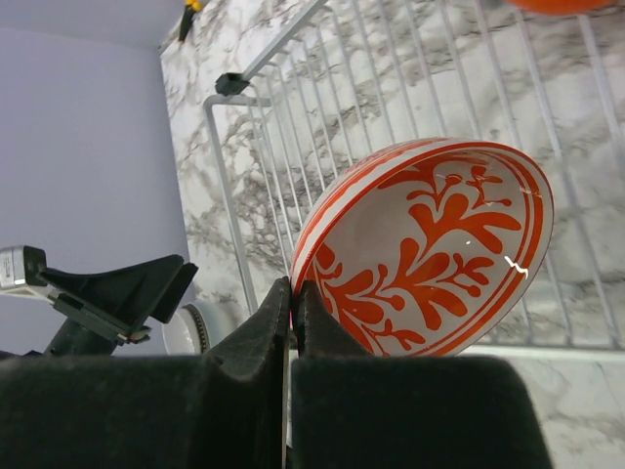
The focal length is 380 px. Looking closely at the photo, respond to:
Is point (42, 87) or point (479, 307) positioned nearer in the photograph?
point (479, 307)

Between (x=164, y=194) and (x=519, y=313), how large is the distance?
0.72 m

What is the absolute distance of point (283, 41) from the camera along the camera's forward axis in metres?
0.36

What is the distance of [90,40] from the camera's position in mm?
726

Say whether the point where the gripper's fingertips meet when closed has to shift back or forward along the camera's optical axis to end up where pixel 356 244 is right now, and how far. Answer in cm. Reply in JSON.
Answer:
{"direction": "forward", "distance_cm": 2.3}

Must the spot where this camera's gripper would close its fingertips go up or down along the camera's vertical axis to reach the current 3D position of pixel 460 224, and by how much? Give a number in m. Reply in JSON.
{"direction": "up", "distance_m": 0.026}

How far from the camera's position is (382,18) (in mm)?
352

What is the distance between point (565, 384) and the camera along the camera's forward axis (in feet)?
0.92

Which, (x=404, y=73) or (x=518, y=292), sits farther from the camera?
(x=404, y=73)

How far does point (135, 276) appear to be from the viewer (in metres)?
0.37

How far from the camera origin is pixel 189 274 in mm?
473

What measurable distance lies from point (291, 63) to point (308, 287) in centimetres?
40.2

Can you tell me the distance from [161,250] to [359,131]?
56.9cm

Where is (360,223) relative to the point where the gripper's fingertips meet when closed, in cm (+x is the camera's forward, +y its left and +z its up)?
(1.9, -2.6, 2.6)

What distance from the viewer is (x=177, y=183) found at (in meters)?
0.83

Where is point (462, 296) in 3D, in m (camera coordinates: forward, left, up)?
(0.185, -0.071, -0.029)

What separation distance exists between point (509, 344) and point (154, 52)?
2.774 ft

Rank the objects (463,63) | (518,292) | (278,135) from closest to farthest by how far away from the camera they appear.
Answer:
1. (518,292)
2. (463,63)
3. (278,135)

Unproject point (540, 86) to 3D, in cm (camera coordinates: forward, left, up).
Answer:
(26.3, -15.6, 10.5)

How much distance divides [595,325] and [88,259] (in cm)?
77.6

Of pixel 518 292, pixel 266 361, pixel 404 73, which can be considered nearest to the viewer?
pixel 266 361

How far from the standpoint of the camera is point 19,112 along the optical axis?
0.66m

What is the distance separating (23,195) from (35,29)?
0.970ft

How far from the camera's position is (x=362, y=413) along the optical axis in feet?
0.10

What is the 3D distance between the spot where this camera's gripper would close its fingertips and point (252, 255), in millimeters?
462

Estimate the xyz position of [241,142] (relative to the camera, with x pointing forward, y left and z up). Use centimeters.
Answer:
(57.3, 11.1, 14.2)
